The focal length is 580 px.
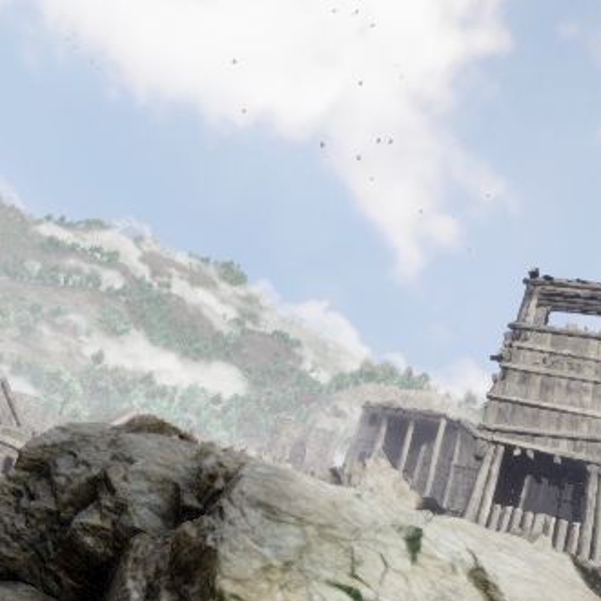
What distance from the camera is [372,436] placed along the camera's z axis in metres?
39.7

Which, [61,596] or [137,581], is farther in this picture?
[61,596]

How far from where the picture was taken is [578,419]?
51.3ft

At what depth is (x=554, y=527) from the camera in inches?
594

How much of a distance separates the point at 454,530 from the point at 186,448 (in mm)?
7168

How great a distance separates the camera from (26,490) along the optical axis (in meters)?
13.6

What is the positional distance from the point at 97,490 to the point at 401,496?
8.39 m

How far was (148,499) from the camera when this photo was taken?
1166cm

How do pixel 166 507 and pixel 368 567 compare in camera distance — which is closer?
pixel 368 567

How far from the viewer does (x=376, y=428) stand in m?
39.7

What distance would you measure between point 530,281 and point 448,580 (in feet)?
40.2

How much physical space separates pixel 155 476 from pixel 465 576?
6.89 meters

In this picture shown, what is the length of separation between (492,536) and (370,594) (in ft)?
9.77

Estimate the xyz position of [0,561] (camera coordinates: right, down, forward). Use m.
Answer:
(-6.26, 5.59, 12.08)

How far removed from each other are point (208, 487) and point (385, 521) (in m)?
3.49

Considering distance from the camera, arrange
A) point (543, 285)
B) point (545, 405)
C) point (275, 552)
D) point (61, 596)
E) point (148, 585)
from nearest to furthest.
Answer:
point (275, 552) → point (148, 585) → point (61, 596) → point (545, 405) → point (543, 285)

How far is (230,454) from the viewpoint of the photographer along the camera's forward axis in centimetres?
1183

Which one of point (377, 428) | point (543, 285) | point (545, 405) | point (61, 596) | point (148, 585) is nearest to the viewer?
point (148, 585)

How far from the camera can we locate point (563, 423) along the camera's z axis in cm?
1574

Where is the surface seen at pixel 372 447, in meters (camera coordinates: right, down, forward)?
(5.07, 10.46, 39.21)

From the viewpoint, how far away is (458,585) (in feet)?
26.9

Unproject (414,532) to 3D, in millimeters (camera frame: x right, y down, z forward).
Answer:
(1887, 3884, 9107)

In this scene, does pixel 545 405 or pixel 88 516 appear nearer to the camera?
pixel 88 516
